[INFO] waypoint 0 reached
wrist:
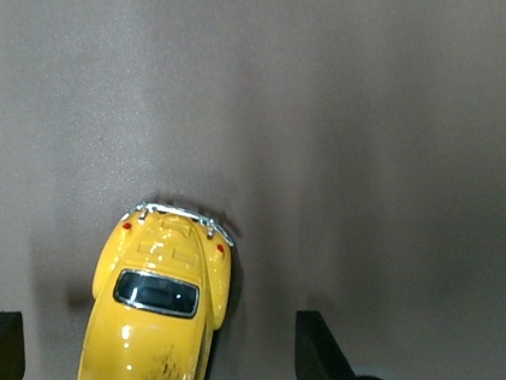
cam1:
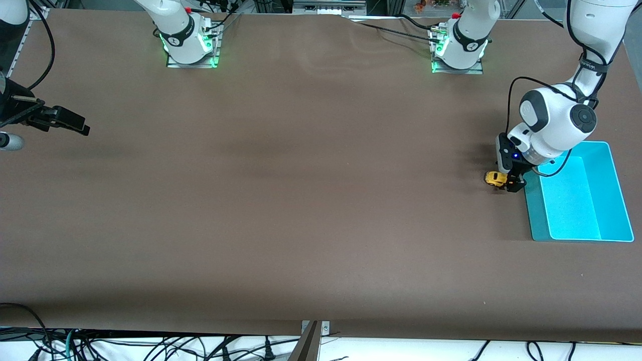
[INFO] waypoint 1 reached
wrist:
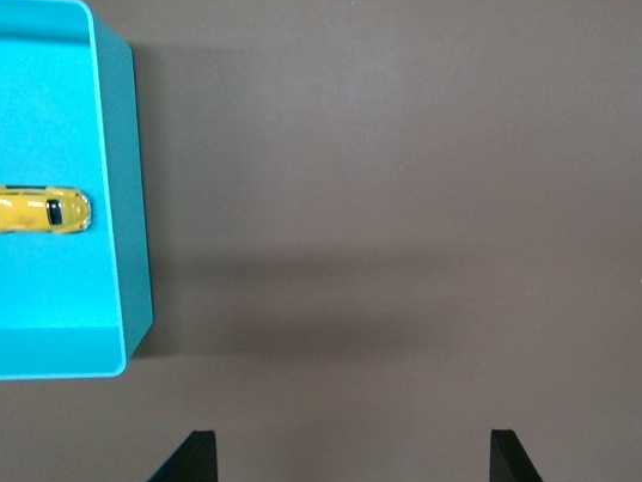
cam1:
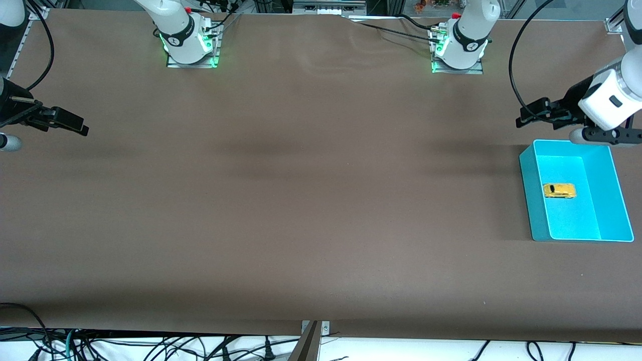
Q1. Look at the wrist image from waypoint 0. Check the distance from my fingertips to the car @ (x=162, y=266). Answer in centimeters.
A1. Estimated at 3.2 cm.

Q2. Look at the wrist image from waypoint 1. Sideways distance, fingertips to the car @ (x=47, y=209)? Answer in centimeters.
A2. For the car @ (x=47, y=209): 32.1 cm left.

